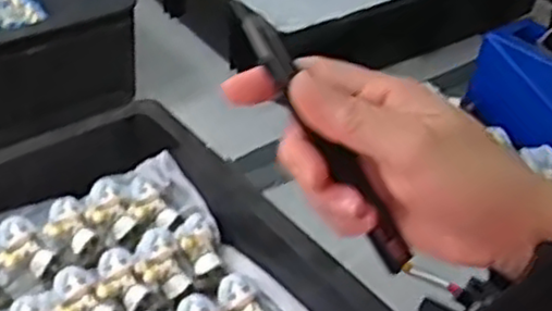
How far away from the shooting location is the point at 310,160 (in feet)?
1.086

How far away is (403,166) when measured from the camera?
0.314 m

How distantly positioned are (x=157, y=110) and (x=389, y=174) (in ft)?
1.072

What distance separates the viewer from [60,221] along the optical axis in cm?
55.2

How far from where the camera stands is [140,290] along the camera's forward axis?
1.711 feet

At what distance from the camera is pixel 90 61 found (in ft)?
2.260

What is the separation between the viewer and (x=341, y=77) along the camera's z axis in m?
0.342

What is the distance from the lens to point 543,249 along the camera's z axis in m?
0.320

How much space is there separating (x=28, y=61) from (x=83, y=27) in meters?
0.059

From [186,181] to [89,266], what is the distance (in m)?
0.102

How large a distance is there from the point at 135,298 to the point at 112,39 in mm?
282

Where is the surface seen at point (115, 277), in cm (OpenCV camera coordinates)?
(-11.5, 8.7, 52.8)

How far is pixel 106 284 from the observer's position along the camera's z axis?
0.522 meters

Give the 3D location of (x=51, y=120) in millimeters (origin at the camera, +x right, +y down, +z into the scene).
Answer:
(-214, -33, 689)

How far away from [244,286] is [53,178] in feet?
0.615

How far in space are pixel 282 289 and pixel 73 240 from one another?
16.1cm

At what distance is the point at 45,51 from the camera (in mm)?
663

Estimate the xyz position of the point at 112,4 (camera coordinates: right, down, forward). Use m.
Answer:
(-0.158, -0.145, 0.697)
